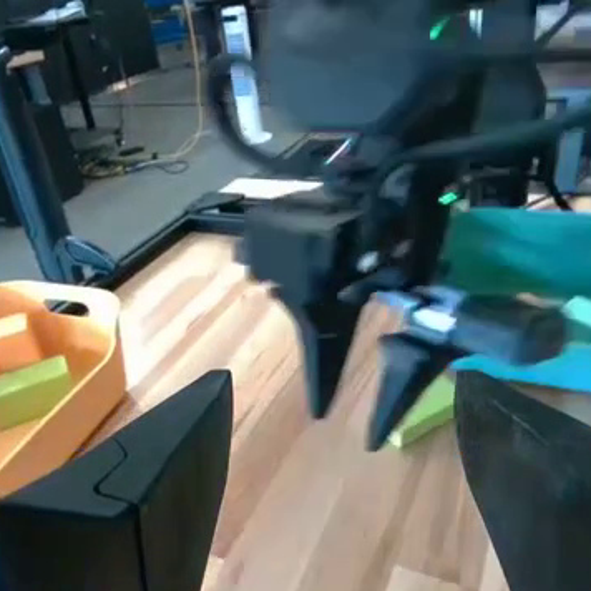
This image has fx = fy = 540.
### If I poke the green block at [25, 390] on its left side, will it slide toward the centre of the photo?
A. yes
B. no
A

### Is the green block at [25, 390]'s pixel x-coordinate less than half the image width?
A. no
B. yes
B

